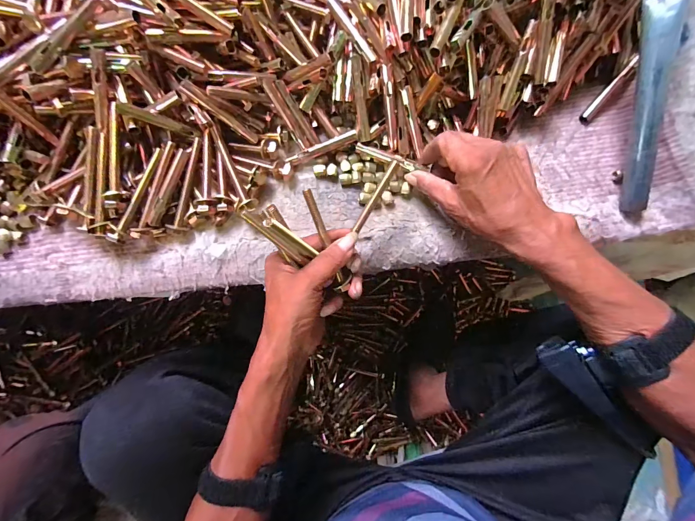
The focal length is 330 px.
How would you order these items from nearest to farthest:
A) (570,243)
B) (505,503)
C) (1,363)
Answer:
1. (570,243)
2. (505,503)
3. (1,363)

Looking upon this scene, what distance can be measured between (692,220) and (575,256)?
200mm

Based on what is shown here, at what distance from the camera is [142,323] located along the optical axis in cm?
71.6

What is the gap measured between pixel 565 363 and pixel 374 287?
0.44m

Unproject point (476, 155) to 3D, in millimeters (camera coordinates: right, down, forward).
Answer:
(111, -91, 280)

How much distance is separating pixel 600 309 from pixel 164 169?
0.43 m

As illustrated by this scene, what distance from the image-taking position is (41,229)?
1.155ft

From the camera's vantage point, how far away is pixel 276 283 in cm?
29.3

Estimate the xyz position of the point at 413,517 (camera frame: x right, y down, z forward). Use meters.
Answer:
(0.063, 0.246, 0.311)

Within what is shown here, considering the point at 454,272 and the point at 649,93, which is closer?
the point at 649,93

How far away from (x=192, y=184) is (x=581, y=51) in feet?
1.44

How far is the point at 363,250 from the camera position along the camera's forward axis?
361 mm

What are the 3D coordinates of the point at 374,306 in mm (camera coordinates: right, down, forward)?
(58, 100, 705)

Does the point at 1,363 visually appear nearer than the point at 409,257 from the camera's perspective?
No

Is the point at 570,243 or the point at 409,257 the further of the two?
the point at 409,257

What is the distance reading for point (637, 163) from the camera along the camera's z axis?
0.34 metres

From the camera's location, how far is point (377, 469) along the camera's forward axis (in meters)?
0.44

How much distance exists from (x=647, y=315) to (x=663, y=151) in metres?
0.22

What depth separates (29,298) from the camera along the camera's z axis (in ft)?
1.17

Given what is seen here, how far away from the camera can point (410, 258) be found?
14.19 inches

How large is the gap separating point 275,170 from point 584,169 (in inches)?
14.07

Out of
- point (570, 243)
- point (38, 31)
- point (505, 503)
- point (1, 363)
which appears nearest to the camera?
point (570, 243)

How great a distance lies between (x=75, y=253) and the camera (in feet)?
1.15
